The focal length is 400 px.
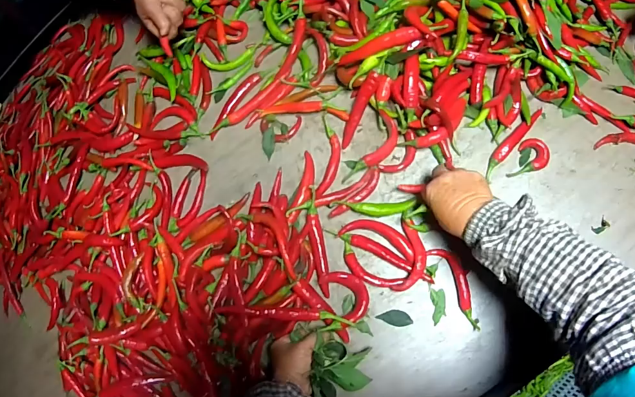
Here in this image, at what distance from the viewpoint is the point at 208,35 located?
2.245 feet

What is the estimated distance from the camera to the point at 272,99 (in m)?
0.64

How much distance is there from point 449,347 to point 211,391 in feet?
1.20

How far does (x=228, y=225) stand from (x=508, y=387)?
1.618 ft

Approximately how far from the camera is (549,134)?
1.799 ft

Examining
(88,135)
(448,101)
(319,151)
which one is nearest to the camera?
(448,101)

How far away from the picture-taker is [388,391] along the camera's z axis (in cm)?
53.0

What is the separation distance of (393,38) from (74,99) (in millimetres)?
627

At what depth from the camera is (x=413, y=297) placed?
54.8cm

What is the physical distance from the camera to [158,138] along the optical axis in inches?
25.54

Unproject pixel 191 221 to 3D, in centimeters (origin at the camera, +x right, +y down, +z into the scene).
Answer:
(-20.8, 3.4, 62.8)

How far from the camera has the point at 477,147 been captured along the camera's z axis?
56.8 centimetres

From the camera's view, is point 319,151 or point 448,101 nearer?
point 448,101

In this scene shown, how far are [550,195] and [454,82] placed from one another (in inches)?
8.89

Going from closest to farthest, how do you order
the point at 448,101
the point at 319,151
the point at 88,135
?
1. the point at 448,101
2. the point at 319,151
3. the point at 88,135

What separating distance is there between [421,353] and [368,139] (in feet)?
1.09

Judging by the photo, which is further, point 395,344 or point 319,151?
point 319,151

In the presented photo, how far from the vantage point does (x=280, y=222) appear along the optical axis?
0.57 meters

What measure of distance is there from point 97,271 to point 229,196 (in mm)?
283

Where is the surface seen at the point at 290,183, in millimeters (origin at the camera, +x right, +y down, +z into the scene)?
(-43, -23, 627)

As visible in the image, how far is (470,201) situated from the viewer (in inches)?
17.19

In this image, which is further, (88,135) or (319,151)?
(88,135)

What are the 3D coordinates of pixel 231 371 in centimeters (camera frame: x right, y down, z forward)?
(-13.8, 25.9, 55.6)
